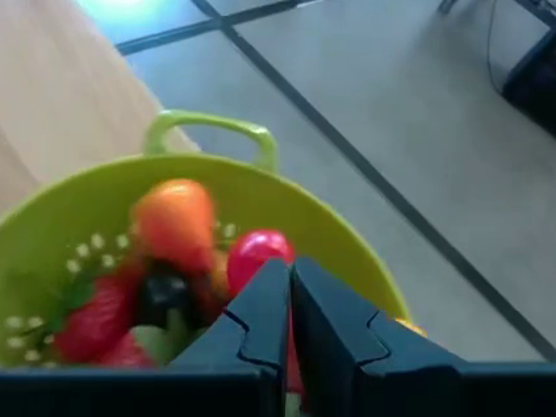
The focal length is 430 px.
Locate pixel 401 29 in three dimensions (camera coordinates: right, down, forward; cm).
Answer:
(67.4, -97.9, 237.9)

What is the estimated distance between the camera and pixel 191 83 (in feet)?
5.518

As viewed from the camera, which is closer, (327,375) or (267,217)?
(327,375)

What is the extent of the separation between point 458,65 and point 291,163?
132.8cm

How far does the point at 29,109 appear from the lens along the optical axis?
23.7 cm

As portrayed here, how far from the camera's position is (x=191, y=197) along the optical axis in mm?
157

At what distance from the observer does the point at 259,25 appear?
6.574ft

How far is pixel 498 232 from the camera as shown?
1.783 meters

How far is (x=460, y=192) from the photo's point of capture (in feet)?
6.029

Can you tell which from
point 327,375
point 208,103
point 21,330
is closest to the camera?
point 327,375

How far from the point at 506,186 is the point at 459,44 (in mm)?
985

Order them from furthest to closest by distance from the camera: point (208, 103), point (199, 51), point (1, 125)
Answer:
point (199, 51), point (208, 103), point (1, 125)

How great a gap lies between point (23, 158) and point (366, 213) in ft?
4.827

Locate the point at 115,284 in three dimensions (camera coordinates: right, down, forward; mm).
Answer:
(-59, 28, 153)

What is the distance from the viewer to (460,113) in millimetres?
2126

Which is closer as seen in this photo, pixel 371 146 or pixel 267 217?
pixel 267 217

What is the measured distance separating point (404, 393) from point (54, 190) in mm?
132

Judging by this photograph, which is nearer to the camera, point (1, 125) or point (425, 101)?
point (1, 125)

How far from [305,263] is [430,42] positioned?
8.551 feet

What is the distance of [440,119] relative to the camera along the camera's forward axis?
2.060m

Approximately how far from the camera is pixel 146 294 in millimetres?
152

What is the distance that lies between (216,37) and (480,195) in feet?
4.351

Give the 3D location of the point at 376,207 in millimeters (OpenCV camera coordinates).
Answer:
(370, -5, 1647)
